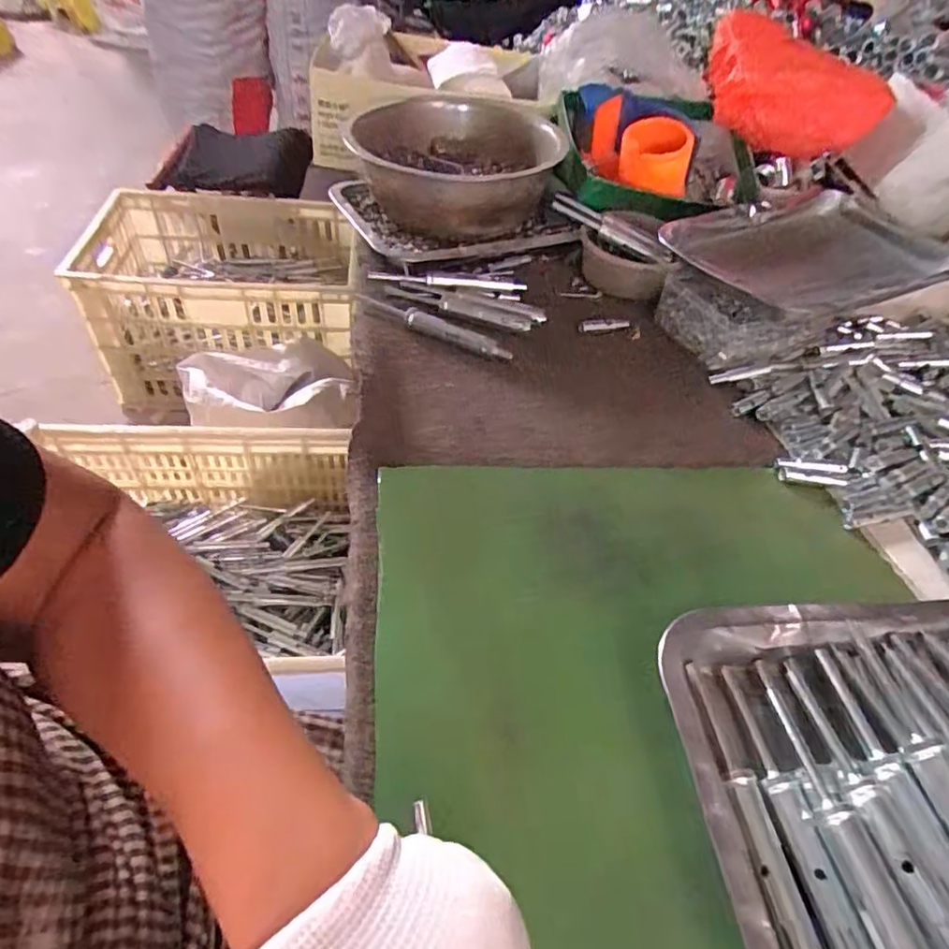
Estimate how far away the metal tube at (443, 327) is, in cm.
54.1
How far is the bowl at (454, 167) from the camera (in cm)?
63.3
